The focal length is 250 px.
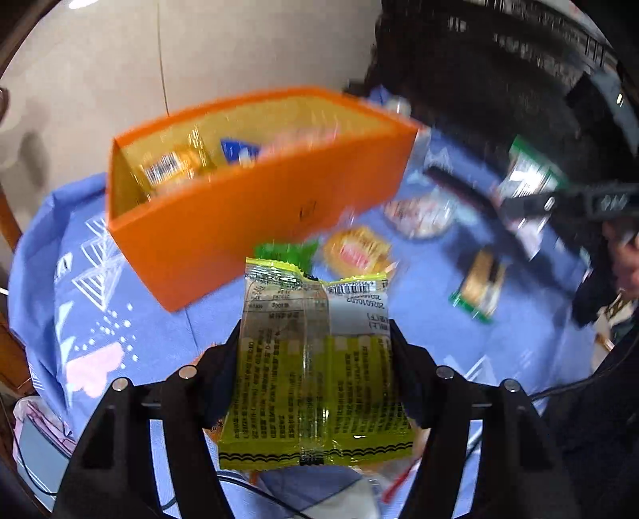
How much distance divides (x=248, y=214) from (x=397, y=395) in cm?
16.6

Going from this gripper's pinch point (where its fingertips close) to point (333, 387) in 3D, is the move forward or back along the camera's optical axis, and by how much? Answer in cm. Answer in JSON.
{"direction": "back", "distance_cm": 4.1}

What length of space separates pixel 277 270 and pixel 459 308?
224 mm

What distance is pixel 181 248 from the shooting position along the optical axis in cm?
16.8

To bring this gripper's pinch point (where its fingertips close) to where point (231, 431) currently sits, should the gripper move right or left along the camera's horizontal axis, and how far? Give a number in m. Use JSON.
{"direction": "left", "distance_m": 0.032}

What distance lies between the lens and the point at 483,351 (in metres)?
0.211

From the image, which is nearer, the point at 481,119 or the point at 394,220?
the point at 394,220

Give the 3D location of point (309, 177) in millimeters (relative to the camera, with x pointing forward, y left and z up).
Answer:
(208, 6, 75)

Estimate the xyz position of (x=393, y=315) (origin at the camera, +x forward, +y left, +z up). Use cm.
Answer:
(23.4, -7.7, -5.3)

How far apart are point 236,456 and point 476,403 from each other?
9.0cm

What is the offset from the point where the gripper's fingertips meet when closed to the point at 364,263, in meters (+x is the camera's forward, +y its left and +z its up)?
(0.100, -0.045, 0.034)

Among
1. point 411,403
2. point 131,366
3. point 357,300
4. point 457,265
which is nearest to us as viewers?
point 411,403

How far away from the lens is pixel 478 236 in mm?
327

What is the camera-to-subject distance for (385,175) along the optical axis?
0.293 meters

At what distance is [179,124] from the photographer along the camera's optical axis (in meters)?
0.264

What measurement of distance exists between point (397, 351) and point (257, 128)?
15.26 inches

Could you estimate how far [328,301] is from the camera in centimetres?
11.4

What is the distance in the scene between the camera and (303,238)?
270 millimetres

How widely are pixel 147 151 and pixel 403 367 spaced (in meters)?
0.373

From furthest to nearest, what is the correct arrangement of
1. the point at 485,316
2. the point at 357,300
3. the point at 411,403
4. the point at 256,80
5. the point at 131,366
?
the point at 256,80
the point at 485,316
the point at 131,366
the point at 357,300
the point at 411,403

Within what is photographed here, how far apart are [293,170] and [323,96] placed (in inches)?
10.95

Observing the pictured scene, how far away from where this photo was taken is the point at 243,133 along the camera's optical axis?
344 millimetres

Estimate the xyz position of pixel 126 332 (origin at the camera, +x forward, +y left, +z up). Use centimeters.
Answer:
(18.7, 19.2, -7.1)

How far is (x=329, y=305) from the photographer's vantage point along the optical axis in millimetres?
112

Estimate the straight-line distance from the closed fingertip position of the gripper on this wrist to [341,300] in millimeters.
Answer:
25

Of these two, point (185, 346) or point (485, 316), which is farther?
point (485, 316)

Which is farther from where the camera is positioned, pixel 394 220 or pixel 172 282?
pixel 394 220
